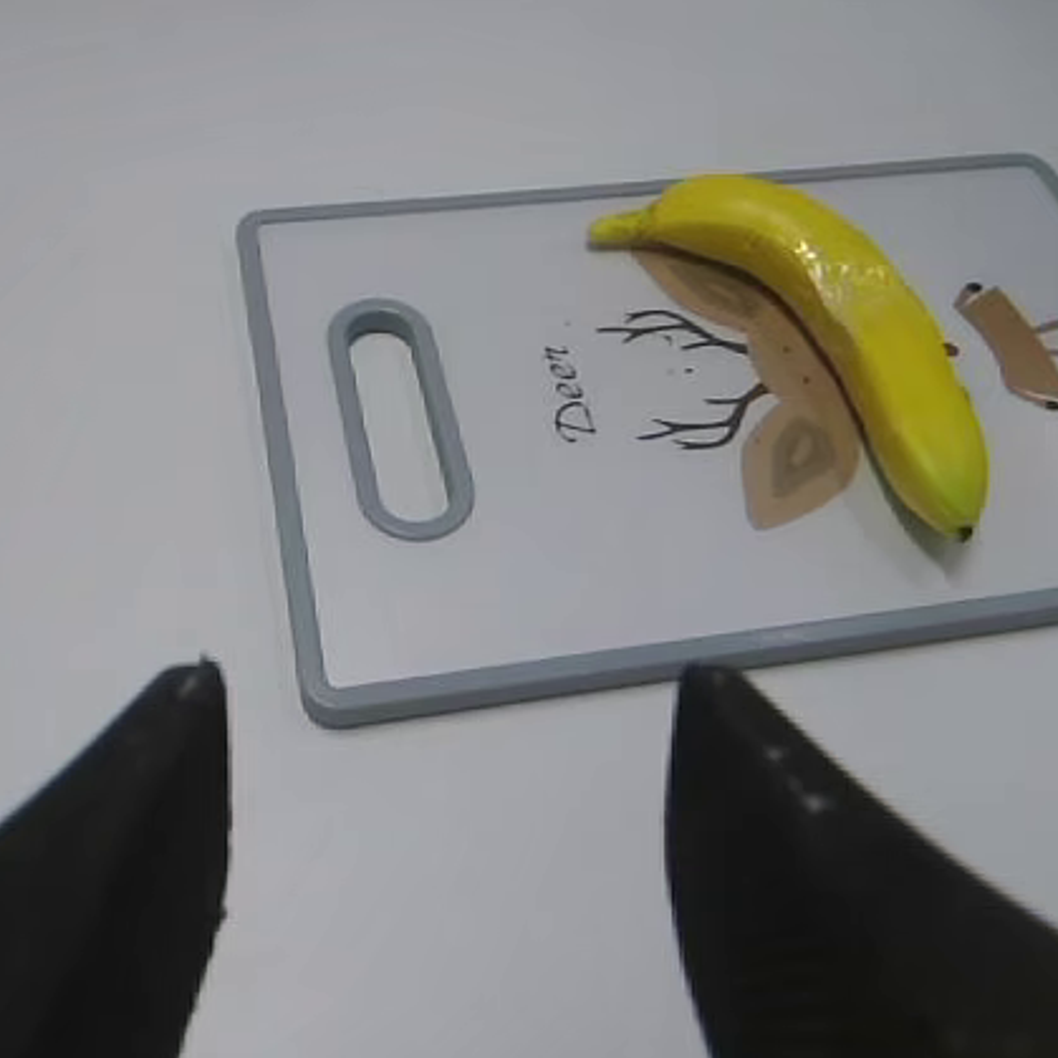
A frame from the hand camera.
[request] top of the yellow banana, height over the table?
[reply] 4.1 centimetres
